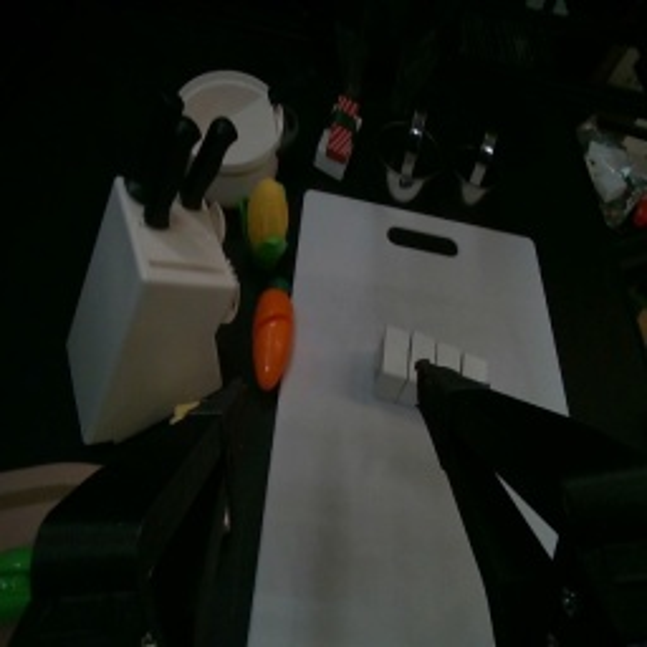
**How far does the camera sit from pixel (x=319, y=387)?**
Approximately 34.8 cm.

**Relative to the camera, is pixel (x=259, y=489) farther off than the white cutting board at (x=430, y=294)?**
no

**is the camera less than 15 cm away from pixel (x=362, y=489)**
no

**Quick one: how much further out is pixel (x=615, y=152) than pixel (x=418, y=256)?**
I'd say 13.5 cm.

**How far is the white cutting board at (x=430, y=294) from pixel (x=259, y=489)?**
Roughly 22.4 cm in a straight line.

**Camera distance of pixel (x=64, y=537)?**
Estimated at 7.0 cm.

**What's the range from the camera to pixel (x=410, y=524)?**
Its depth is about 31.1 cm.

